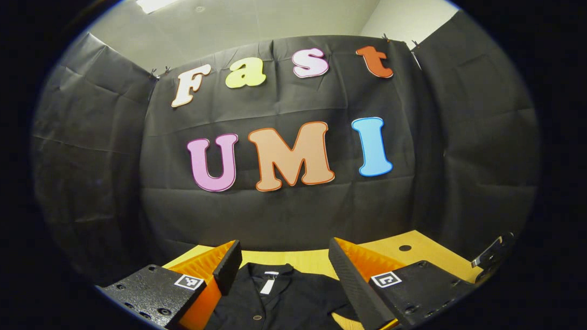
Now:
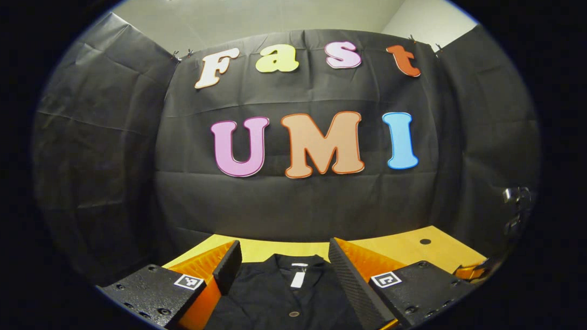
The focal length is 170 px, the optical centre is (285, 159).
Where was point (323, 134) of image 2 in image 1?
[290, 147]
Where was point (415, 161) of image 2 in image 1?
[389, 167]
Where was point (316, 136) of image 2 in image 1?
[283, 149]
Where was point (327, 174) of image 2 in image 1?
[297, 186]
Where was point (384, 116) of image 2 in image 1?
[353, 123]
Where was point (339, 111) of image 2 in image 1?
[305, 122]
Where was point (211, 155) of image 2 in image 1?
[189, 172]
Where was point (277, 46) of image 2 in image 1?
[245, 60]
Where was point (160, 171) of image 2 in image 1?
[145, 188]
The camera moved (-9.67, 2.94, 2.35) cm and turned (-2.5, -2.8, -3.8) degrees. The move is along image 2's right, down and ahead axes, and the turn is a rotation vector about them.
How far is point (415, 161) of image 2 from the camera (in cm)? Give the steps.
Match in image 1: (389, 167)
Lens distortion: too large to triangulate
Estimated depth ~ 59.5 cm
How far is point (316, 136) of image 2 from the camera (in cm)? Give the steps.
Match in image 1: (283, 149)
Lens distortion: small
With the camera's turn undone = (283, 149) rotated by (2.5, 2.8, 3.8) degrees = (292, 142)
Disparity in x = 292 - 316 = -24 px
Pixels from centre = 292 - 285 = 7 px
Depth = (focal length * move right - pixels from centre * move ahead) / disparity = (170 * (-9.67) - 7 * 2.35) / (-24) = (-1643.9 - 16.45) / (-24) = -1660.35 / (-24) = 69.2 cm
